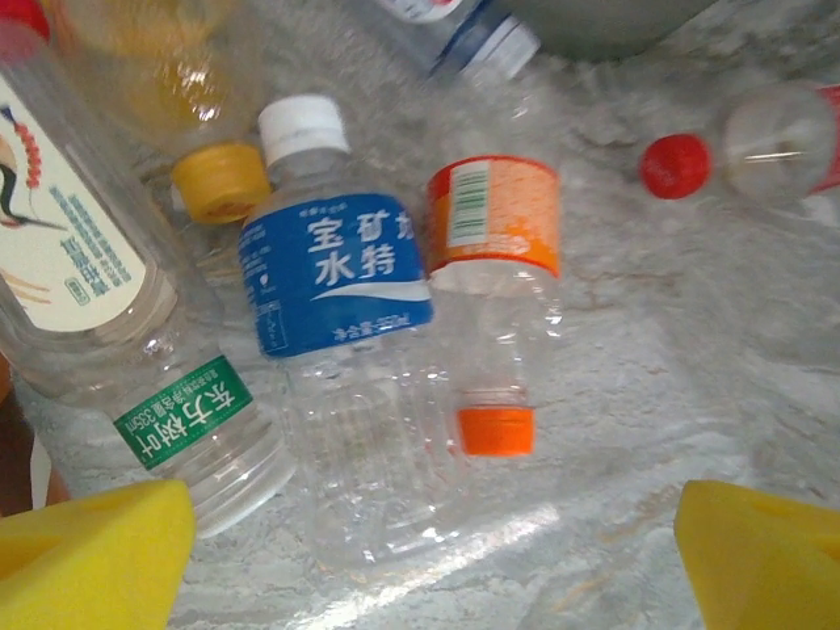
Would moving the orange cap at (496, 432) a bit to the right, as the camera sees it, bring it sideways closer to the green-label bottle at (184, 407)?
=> no
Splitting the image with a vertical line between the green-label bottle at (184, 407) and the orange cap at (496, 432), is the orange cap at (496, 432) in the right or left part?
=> right
